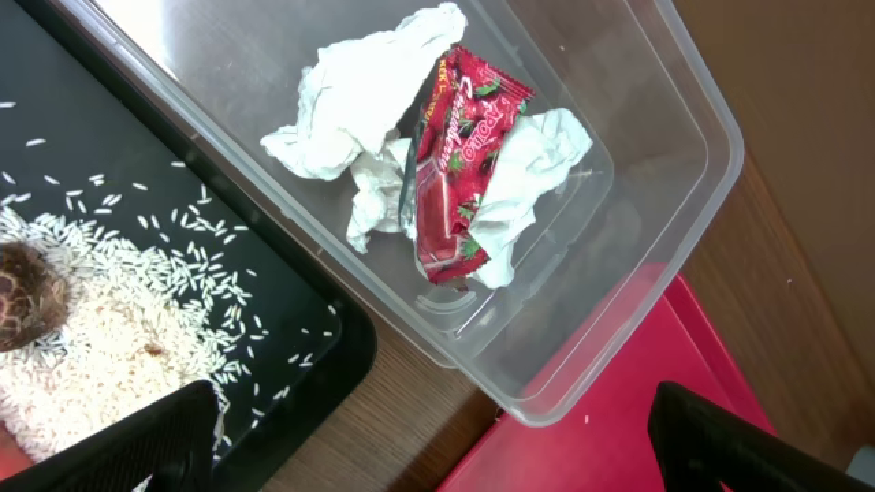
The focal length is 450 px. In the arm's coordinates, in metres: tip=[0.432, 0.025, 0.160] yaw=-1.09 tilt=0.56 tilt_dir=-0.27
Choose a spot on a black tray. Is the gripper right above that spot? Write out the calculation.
Black tray: pixel (86, 108)
Spot straight below the gripper: (317, 291)
Error right in the picture ~ -0.105 m
Error up in the picture ~ 0.091 m
Picture right, in the arm's axes = (cos(yaw), sin(yaw)) = (cos(-1.09), sin(-1.09)) = (0.462, -0.887)
Picture up, in the arm's axes = (-sin(yaw), cos(yaw)) = (0.887, 0.462)
Move = error right * picture right + error up * picture up = -0.105 * (0.462, -0.887) + 0.091 * (0.887, 0.462) = (0.032, 0.135) m
Target = tip + move = (0.432, 0.025) + (0.032, 0.135) = (0.464, 0.160) m
Distance to move = sqrt(0.032**2 + 0.135**2) = 0.139 m
Lined up (within 0.02 m)? 0.139 >= 0.02, so no
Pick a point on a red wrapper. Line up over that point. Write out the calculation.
Red wrapper: pixel (479, 101)
Spot straight below the gripper: (317, 291)
Error right in the picture ~ 0.080 m
Error up in the picture ~ 0.106 m
Picture right, in the arm's axes = (cos(yaw), sin(yaw)) = (cos(-1.09), sin(-1.09)) = (0.462, -0.887)
Picture up, in the arm's axes = (-sin(yaw), cos(yaw)) = (0.887, 0.462)
Move = error right * picture right + error up * picture up = 0.080 * (0.462, -0.887) + 0.106 * (0.887, 0.462) = (0.131, -0.022) m
Target = tip + move = (0.432, 0.025) + (0.131, -0.022) = (0.563, 0.003) m
Distance to move = sqrt(0.131**2 + (-0.022)**2) = 0.133 m
Already lined up (within 0.02 m)? 0.133 >= 0.02, so no
